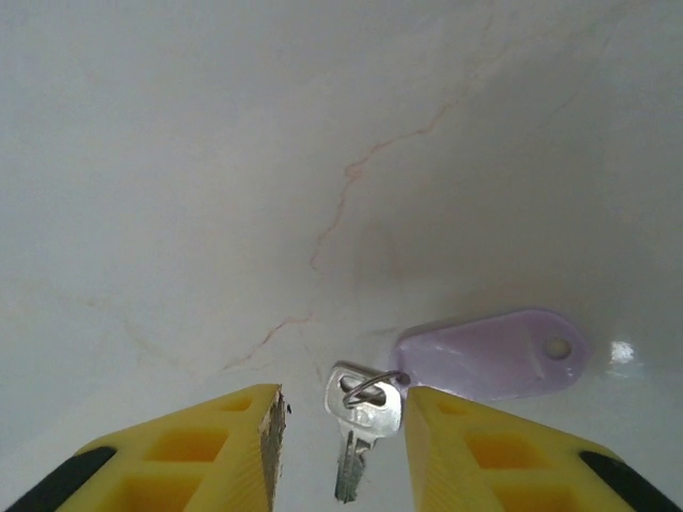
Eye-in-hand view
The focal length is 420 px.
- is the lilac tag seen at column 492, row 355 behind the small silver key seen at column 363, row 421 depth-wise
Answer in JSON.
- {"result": false}
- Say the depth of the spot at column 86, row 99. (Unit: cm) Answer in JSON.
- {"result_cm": 13.2}
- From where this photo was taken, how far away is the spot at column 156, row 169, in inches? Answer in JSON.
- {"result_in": 5.1}
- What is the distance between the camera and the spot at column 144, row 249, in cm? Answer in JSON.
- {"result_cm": 14.1}
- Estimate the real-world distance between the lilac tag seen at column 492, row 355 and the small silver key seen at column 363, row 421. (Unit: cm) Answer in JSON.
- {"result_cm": 4.5}
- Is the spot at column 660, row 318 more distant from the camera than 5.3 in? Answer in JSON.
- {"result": false}
